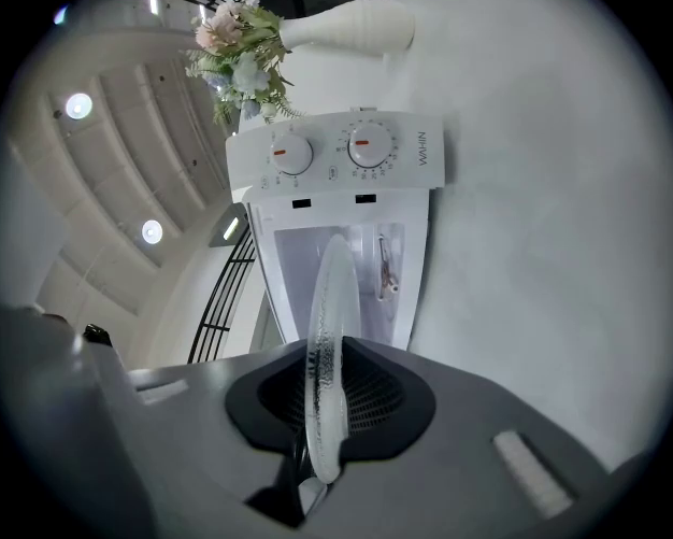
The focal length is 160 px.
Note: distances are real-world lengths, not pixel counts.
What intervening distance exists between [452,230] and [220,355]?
3.224 metres

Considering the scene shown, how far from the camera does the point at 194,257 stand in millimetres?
3263

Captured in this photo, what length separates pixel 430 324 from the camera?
230 millimetres

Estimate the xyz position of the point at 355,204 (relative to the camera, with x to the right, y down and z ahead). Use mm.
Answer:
(23, -78, 187)

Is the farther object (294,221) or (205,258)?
(205,258)

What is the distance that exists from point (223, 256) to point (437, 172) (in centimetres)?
415.7

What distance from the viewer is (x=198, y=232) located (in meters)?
3.517

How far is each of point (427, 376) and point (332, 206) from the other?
0.187m

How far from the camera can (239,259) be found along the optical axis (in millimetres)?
3210

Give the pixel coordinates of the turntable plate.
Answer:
(329, 303)

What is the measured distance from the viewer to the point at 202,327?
7.861 feet

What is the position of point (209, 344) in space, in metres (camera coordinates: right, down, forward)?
(-2.182, 1.299, 2.248)

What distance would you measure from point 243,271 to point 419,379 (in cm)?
354.3

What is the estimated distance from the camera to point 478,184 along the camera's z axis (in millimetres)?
109

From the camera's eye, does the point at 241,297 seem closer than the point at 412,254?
No

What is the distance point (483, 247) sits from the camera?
4.63 inches

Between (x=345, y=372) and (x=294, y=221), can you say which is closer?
(x=345, y=372)

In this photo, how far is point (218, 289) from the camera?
2.836m
